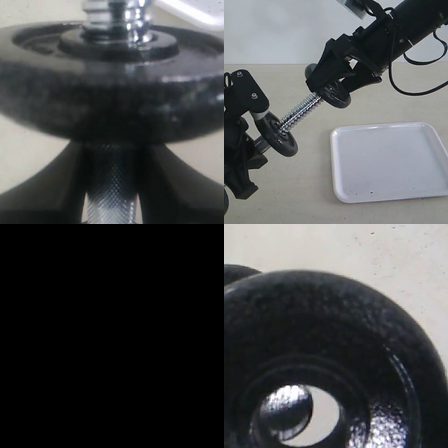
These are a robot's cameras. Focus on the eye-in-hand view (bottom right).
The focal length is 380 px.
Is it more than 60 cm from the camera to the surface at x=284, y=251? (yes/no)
no

